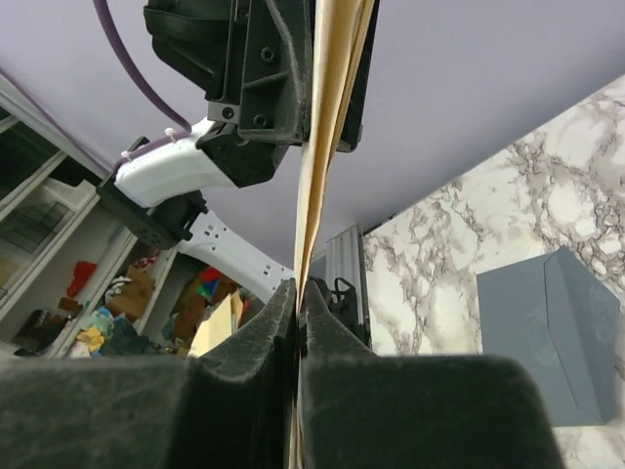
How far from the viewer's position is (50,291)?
91.37 inches

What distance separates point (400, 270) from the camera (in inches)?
27.55

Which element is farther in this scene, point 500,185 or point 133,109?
point 133,109

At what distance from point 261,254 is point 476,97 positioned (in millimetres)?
479

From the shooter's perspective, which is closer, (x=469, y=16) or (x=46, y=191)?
(x=469, y=16)

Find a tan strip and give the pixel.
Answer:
(327, 117)

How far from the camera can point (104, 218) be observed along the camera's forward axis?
2918 mm

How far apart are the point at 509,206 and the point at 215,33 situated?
0.532 meters

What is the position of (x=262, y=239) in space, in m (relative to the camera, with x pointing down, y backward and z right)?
(0.006, -0.944, -0.131)

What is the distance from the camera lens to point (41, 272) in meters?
2.153

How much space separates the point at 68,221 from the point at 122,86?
7.134ft

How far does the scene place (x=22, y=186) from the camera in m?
2.231

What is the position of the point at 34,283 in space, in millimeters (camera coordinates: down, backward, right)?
(280, -2275, -1690)

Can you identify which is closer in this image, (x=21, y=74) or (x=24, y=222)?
(x=21, y=74)

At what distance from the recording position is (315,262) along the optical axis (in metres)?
0.921

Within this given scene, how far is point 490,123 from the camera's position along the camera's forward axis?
71.8 cm

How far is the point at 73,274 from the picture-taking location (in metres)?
2.493

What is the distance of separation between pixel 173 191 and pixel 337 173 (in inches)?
17.25
